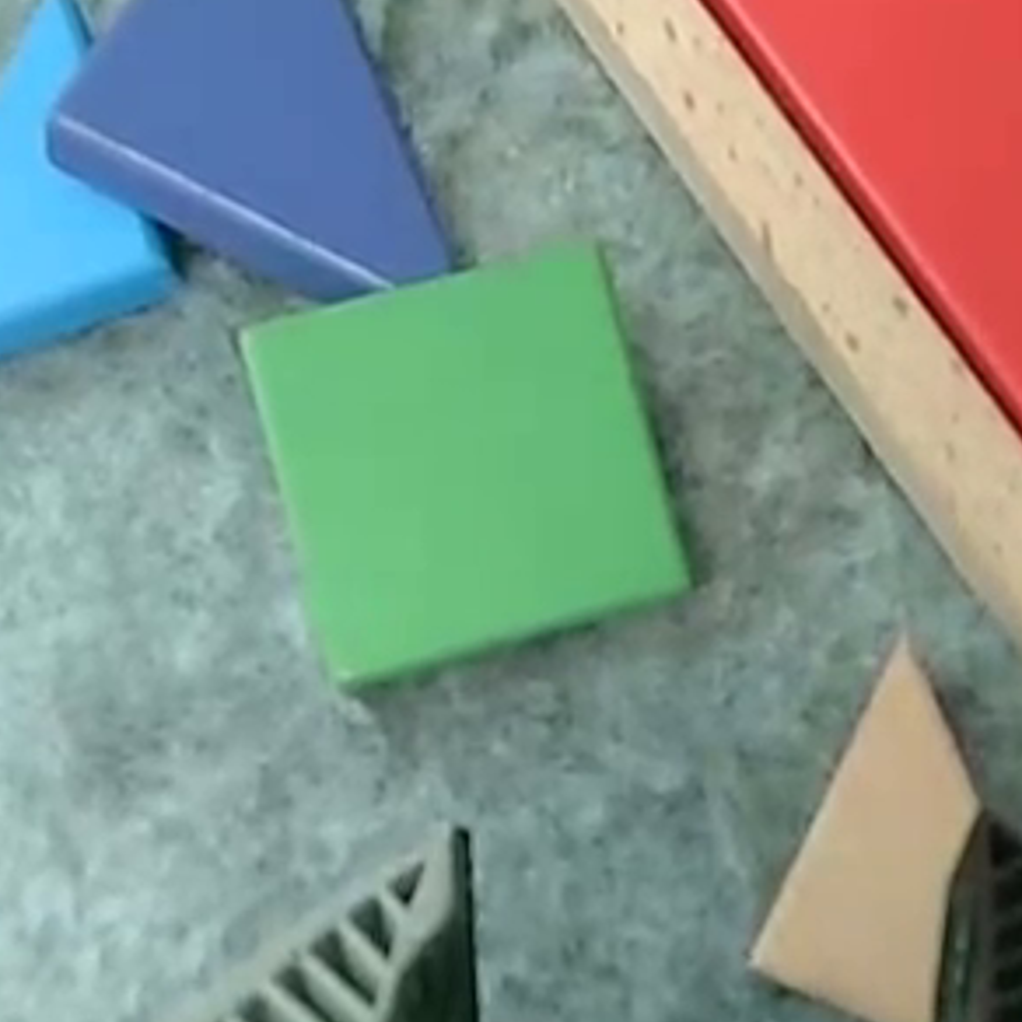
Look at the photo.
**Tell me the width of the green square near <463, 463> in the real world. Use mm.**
31 mm

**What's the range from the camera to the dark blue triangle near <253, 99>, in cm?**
14.5 cm

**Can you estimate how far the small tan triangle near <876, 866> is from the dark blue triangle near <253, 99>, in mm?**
88 mm

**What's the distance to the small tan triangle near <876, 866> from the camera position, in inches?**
5.1 in

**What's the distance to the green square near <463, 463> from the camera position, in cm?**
13.1 cm

